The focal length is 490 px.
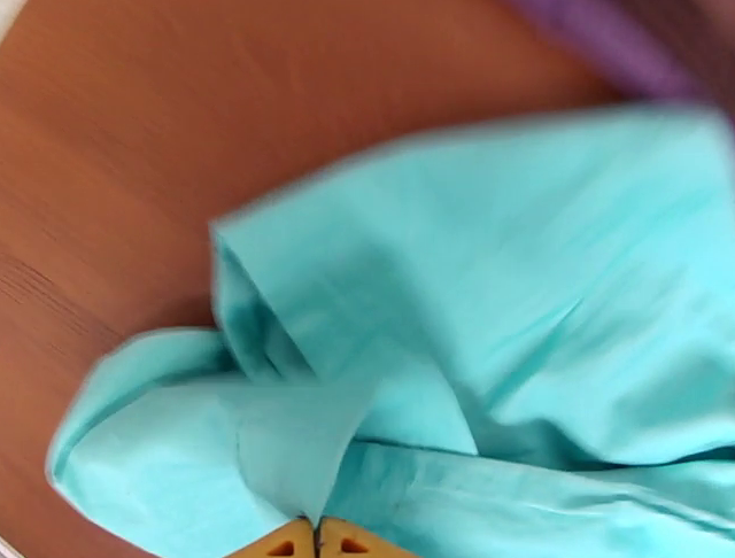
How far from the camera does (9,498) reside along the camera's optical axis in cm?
19.0

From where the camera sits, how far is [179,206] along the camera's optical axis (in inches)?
7.26

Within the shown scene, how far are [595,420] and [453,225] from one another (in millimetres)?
102

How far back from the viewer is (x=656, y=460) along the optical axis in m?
0.179

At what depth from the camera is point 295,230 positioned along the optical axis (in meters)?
0.173

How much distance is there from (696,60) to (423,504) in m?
0.210

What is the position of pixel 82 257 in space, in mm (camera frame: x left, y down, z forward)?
(124, -10, 185)

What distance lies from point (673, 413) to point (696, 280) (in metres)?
0.059

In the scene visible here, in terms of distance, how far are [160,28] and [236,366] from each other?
0.498 feet

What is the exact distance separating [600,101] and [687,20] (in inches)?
2.43

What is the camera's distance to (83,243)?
18.4cm

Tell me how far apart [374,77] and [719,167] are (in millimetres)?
154

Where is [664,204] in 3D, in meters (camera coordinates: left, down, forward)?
(-0.124, -0.031, 0.169)

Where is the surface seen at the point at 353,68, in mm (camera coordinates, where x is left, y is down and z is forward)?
(5, -85, 183)

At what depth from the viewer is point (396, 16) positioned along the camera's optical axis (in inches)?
7.15

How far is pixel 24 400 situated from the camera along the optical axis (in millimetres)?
187

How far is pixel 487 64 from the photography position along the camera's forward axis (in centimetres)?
18.3

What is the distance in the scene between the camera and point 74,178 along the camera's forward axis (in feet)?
0.599
